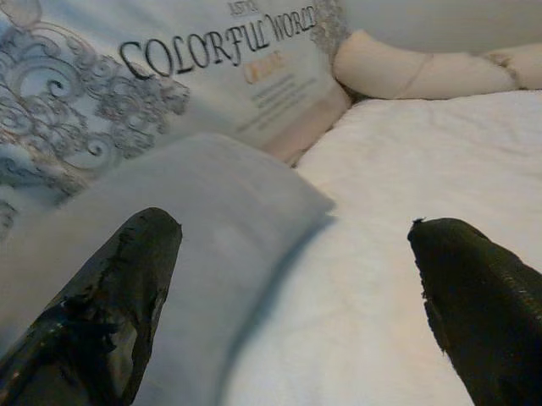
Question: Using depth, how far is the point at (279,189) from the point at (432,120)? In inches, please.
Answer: 23.6 inches

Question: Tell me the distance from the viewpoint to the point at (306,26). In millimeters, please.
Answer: 938 millimeters

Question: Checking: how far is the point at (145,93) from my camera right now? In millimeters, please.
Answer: 491 millimeters

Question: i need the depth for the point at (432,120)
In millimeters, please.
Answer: 852 millimeters

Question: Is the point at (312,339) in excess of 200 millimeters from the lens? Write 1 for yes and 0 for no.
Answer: 1

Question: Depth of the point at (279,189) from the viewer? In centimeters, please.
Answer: 43.5 centimeters

